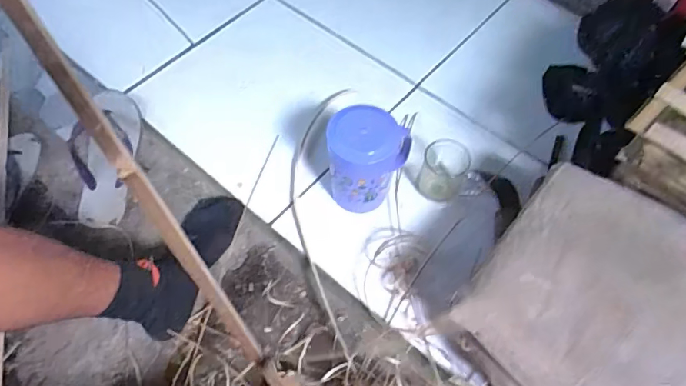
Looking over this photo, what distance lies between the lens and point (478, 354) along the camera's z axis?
0.592 m

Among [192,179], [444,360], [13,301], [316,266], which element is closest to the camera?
[13,301]

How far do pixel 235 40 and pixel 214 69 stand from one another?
0.081 m

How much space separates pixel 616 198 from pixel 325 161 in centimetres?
43.4

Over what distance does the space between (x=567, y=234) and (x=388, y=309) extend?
26.6cm

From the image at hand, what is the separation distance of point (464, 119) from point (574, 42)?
0.301 m

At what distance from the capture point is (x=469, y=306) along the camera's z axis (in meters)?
0.568

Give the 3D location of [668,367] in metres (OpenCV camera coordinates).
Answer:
(0.343, 0.184, 0.509)

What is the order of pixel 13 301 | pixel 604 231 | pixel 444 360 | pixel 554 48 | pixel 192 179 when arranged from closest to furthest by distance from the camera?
pixel 13 301, pixel 604 231, pixel 444 360, pixel 192 179, pixel 554 48

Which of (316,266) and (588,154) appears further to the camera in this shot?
(588,154)

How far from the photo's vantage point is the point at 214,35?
0.966 metres

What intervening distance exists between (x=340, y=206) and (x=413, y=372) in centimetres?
27.7

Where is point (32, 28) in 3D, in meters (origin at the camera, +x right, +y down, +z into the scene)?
(-0.187, -0.099, 0.291)

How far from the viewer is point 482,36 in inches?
39.48

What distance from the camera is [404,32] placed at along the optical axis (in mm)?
1037

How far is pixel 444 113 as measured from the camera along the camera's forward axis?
0.894m

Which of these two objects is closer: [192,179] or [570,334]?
[570,334]

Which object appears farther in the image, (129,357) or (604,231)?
(129,357)

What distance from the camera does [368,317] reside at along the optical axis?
72.6cm

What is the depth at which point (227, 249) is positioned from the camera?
794mm

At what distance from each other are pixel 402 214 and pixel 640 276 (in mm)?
340

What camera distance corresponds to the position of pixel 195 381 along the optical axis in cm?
69.1

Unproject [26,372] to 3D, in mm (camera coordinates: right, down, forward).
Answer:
(-467, 265, 713)
